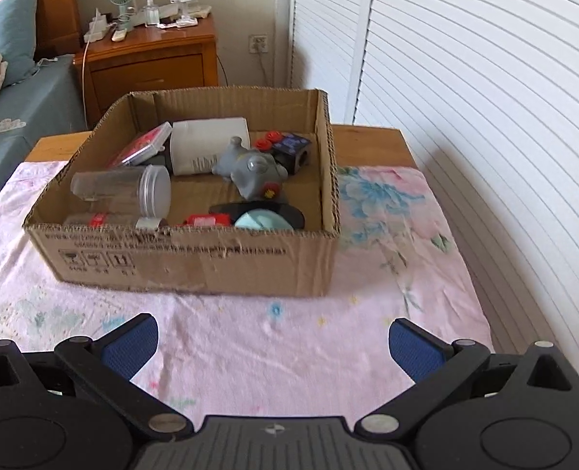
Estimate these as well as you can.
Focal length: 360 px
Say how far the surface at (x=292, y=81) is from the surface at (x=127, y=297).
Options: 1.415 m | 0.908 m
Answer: 1.415 m
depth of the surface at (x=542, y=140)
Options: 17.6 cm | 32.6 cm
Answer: 32.6 cm
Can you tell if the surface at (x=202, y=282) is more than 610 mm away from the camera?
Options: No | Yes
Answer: No
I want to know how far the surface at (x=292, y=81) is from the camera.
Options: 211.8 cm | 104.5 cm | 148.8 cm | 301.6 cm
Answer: 148.8 cm
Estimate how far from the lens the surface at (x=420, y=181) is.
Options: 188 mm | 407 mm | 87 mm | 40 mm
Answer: 407 mm
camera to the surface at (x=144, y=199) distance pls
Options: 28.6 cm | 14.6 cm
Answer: 28.6 cm
